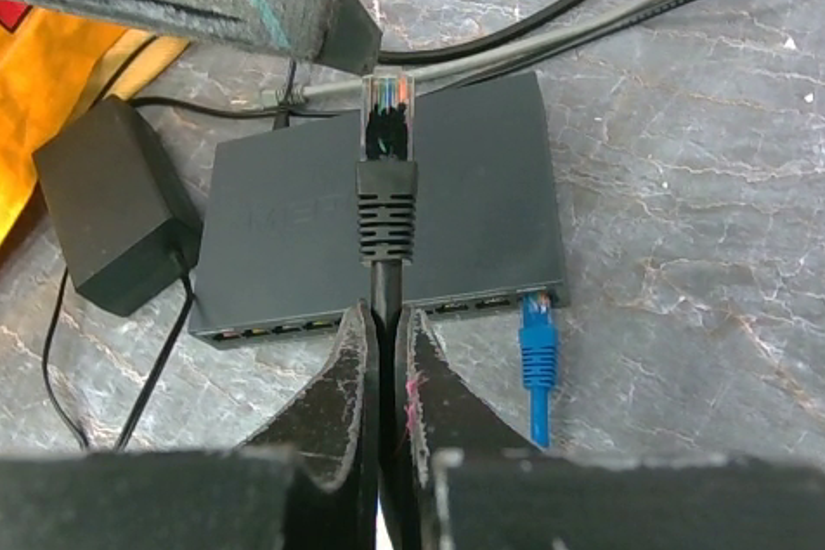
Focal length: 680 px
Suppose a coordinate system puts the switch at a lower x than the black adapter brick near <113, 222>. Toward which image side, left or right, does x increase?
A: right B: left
B
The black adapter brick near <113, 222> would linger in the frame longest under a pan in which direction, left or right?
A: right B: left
B
